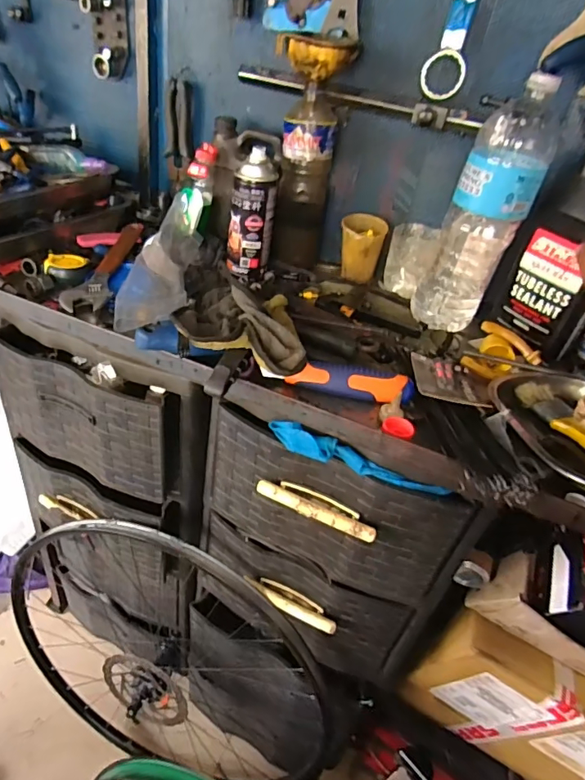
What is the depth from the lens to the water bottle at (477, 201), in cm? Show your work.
Edges: (548, 73), (438, 331)
Real size parallel to the image plane ≈ 35.5 cm
Size in the image = √((548 - 438)² + (331 - 73)²) = 280 px
Focal length ≈ 490 px
Depth = focal length · real size / size in the image = 490 · 35.5 / 280 = 62.1 cm
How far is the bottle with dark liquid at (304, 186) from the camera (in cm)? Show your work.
Edges: (314, 81), (294, 268)
Real size parallel to the image plane ≈ 29.0 cm
Size in the image = √((314 - 294)² + (268 - 81)²) = 188 px
Depth = focal length · real size / size in the image = 490 · 29.0 / 188 = 75.6 cm
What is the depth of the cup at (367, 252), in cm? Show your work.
Edges: (364, 213), (364, 284)
Real size parallel to the image plane ≈ 11.2 cm
Size in the image = 284 - 213 = 71 px
Depth = focal length · real size / size in the image = 490 · 11.2 / 71 = 77.3 cm
